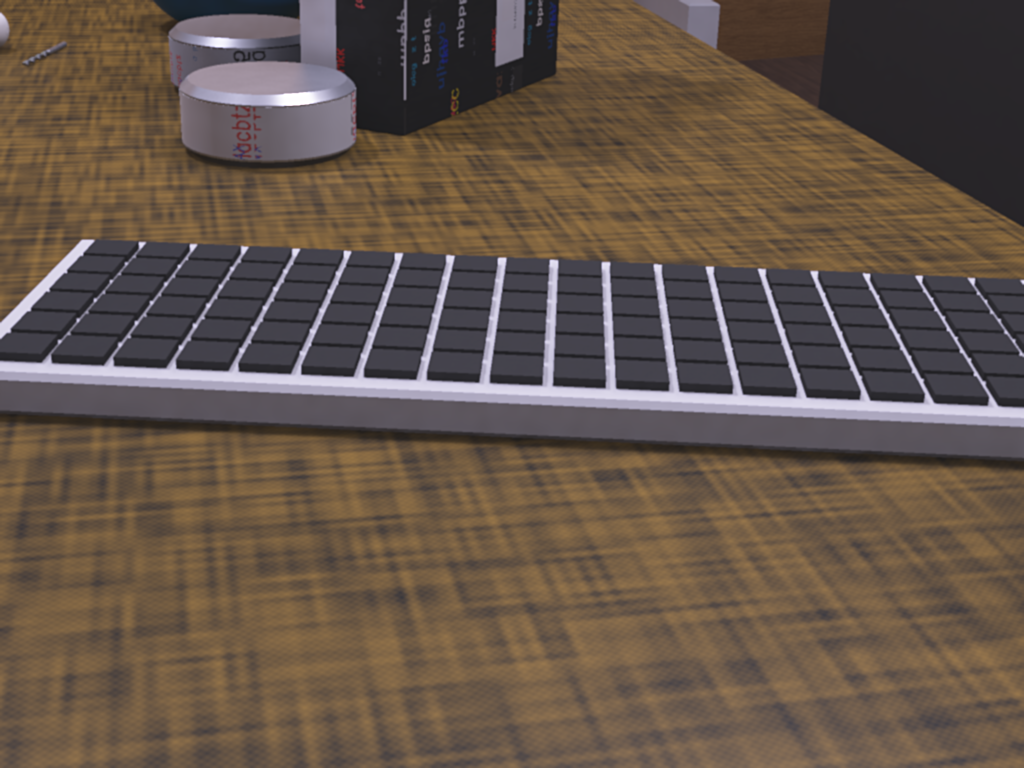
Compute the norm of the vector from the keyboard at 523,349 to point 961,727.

19.4 cm

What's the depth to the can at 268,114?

70.7 cm

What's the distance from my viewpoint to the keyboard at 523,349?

47.5 cm

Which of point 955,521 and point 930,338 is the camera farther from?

point 930,338

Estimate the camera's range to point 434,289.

52.3 cm

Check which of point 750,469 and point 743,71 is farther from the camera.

point 743,71

